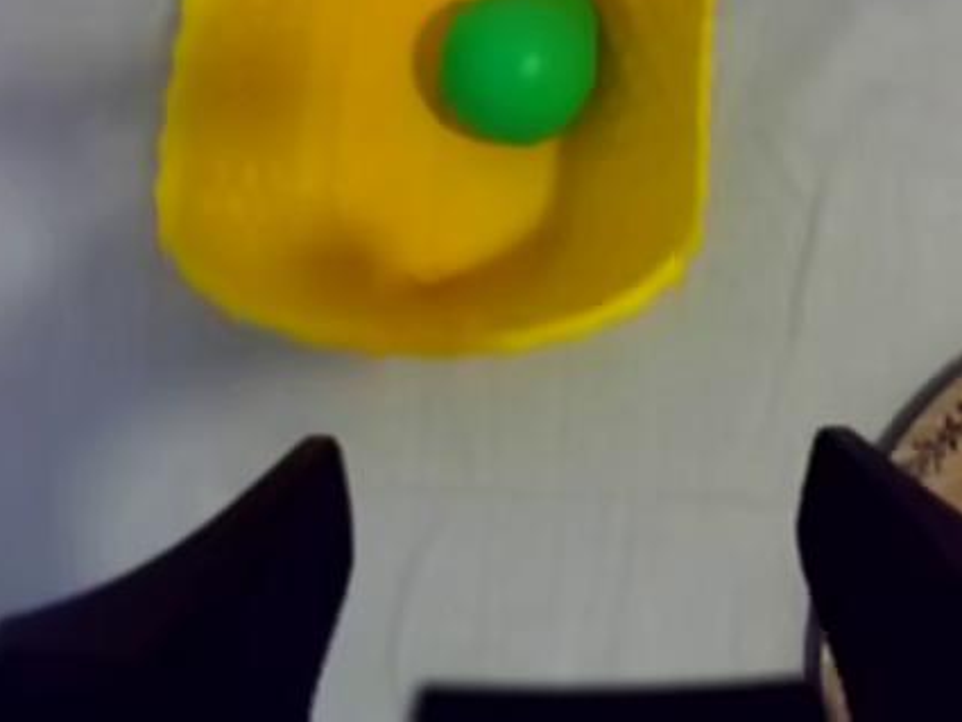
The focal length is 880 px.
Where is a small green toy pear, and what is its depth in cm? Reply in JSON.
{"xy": [519, 62], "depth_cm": 34.4}
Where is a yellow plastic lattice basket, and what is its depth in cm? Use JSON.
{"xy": [259, 256], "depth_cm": 31.1}
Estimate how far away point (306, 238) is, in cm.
34.6
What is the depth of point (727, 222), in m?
0.425
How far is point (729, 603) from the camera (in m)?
0.415
